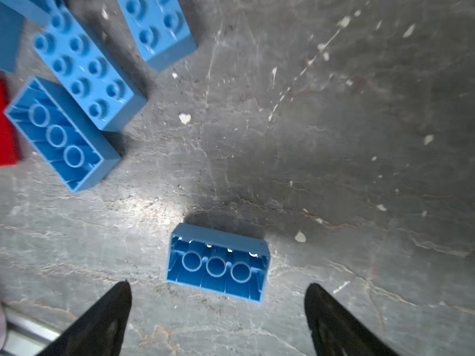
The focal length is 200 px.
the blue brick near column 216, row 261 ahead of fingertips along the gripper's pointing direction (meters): 0.03
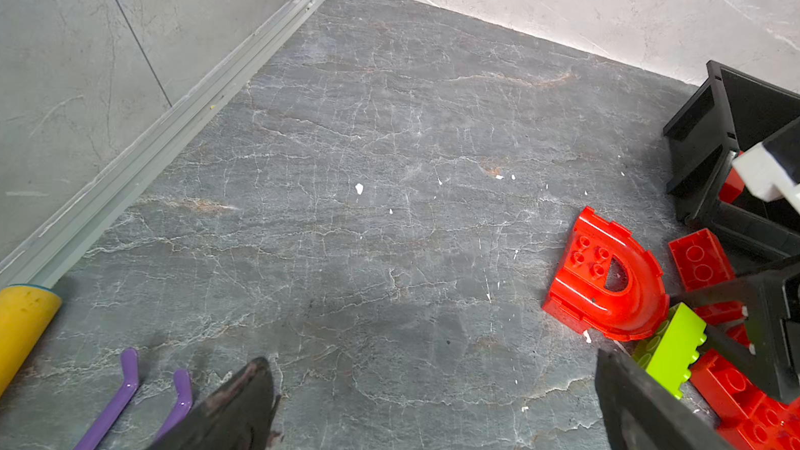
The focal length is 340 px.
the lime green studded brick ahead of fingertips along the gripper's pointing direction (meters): 0.09
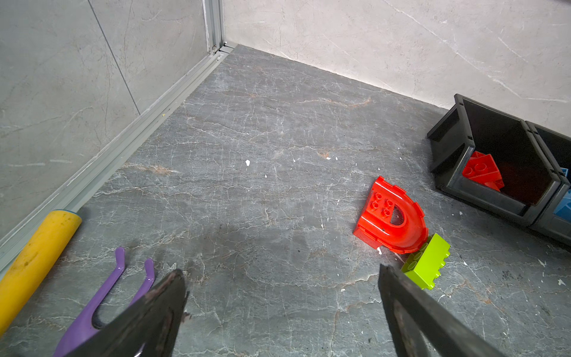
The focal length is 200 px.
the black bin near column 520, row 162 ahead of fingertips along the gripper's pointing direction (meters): 0.22
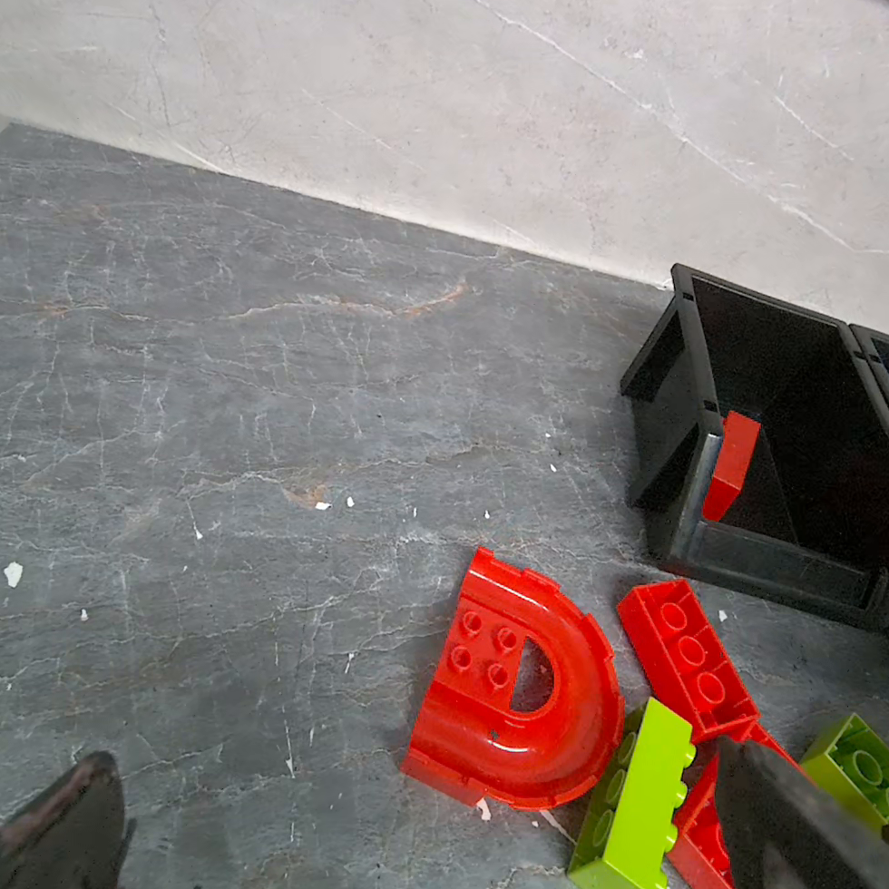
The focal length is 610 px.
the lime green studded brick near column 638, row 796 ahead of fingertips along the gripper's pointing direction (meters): 0.08
